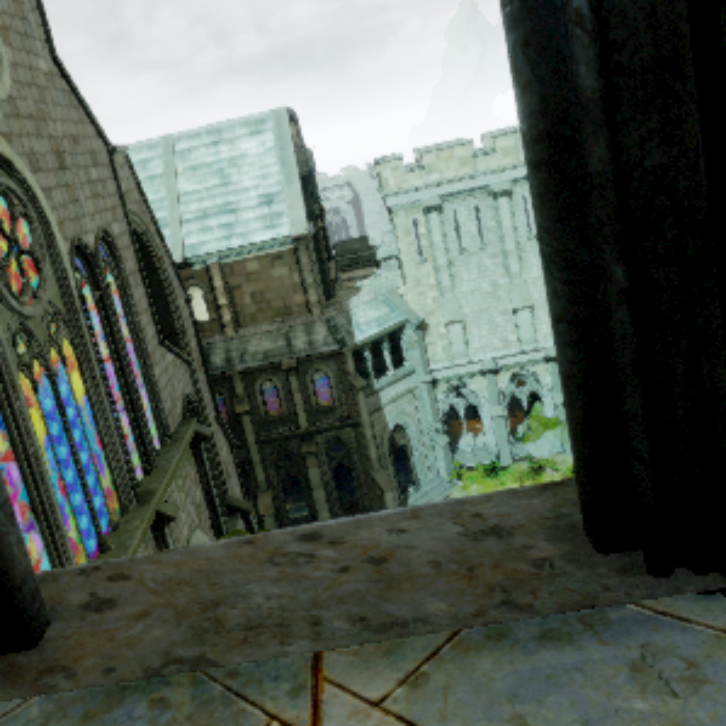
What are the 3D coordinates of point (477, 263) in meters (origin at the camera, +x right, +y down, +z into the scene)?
(5.51, -5.05, 39.35)

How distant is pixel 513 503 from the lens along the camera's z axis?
249 cm

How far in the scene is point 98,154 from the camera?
2232cm

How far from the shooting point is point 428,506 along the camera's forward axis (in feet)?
8.44

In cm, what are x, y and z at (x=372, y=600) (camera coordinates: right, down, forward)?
(2, 63, 213)

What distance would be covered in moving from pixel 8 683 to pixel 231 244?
34.7 meters

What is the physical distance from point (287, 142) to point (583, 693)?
123 ft

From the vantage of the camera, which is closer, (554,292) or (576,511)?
(554,292)

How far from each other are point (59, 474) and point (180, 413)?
9903 millimetres

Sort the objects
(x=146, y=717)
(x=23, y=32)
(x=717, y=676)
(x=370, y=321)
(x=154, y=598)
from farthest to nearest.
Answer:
(x=370, y=321), (x=23, y=32), (x=154, y=598), (x=146, y=717), (x=717, y=676)

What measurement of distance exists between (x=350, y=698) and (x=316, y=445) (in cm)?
3558

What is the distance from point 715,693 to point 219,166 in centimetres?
3794

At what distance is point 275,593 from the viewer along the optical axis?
2.24 metres

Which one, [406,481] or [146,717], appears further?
[406,481]

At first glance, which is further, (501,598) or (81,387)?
(81,387)

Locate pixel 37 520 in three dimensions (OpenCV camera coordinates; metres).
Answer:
(-6.41, 3.07, 14.80)

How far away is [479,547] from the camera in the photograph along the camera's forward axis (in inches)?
90.0

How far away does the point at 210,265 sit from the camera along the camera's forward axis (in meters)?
36.0

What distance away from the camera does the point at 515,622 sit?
6.67 ft

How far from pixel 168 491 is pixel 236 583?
2087 centimetres

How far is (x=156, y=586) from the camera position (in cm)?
239

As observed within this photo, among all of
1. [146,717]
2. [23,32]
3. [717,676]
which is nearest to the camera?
[717,676]

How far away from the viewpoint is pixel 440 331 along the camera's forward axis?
131ft
